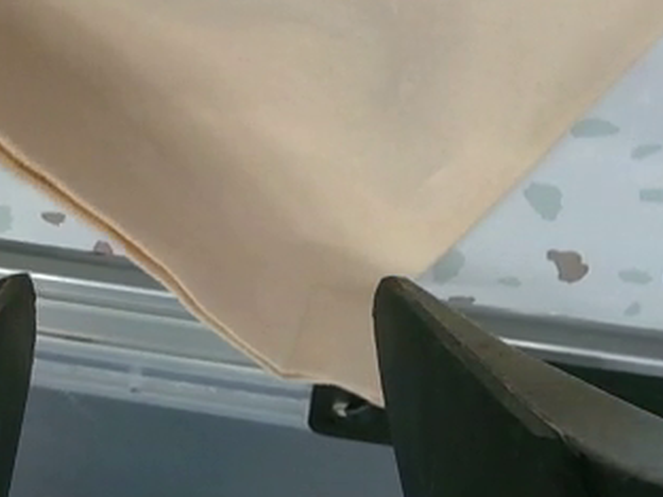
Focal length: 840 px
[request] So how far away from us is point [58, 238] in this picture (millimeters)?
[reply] It's 332 mm away.
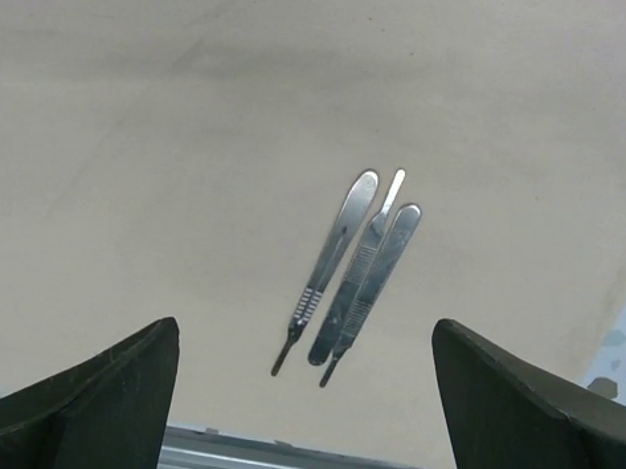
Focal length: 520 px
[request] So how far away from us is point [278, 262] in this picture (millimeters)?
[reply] It's 273 mm away.
